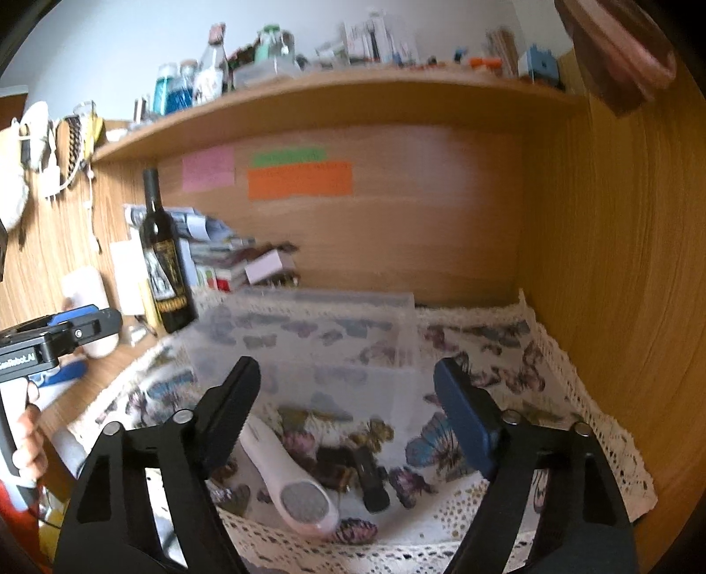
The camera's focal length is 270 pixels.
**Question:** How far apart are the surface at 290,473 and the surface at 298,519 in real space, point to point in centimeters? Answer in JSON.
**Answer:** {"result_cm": 3.9}

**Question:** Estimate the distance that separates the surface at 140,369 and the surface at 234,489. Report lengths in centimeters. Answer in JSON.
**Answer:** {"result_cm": 24.8}

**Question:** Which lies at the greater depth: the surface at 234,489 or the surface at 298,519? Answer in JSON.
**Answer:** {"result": "surface at 234,489"}

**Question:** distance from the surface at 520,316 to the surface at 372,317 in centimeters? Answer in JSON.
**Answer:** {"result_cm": 25.0}

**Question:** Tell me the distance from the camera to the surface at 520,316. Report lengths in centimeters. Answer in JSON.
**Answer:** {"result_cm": 37.8}

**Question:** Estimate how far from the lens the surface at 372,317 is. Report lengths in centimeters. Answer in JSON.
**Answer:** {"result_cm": 44.3}

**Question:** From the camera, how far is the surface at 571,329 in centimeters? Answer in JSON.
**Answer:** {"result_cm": 24.9}

